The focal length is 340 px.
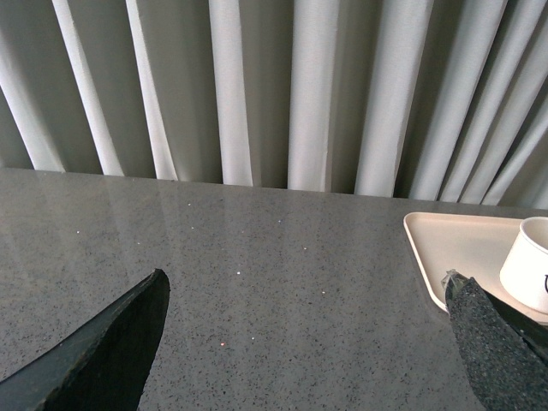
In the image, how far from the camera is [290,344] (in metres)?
0.369

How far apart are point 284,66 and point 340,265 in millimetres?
343

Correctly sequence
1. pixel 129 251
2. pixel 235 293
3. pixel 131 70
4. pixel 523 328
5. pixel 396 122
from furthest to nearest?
1. pixel 131 70
2. pixel 396 122
3. pixel 129 251
4. pixel 235 293
5. pixel 523 328

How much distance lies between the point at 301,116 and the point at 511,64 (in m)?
0.312

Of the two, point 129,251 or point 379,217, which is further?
point 379,217

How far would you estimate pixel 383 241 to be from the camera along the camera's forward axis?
1.742 ft

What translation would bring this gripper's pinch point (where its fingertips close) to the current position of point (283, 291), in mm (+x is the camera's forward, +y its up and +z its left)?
(334, -81, -5)

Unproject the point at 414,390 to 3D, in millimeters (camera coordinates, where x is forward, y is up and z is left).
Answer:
(327, -173, -137)

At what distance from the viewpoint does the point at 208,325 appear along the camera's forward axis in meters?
0.387

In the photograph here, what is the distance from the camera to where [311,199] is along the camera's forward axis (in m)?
0.639

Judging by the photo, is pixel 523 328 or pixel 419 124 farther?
pixel 419 124

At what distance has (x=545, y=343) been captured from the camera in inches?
2.72

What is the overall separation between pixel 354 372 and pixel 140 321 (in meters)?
0.314

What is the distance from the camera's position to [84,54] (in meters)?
0.554

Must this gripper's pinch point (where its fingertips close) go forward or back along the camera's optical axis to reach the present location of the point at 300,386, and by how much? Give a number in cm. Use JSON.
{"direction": "forward", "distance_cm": 22.8}

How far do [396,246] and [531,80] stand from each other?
12.26 inches

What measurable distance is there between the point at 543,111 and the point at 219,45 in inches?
20.14

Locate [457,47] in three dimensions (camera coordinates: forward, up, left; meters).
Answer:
(0.499, 0.241, -0.272)

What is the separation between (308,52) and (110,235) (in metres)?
0.416

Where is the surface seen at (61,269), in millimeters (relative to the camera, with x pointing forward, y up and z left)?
(466, -80, 292)

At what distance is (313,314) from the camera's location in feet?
1.324

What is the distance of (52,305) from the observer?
1.349ft

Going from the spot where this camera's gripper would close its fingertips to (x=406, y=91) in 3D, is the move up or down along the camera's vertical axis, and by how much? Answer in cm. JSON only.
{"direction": "up", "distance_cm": 20.7}

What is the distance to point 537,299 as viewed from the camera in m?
0.404

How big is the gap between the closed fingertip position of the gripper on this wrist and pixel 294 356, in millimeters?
286

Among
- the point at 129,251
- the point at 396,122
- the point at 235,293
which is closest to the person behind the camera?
the point at 235,293
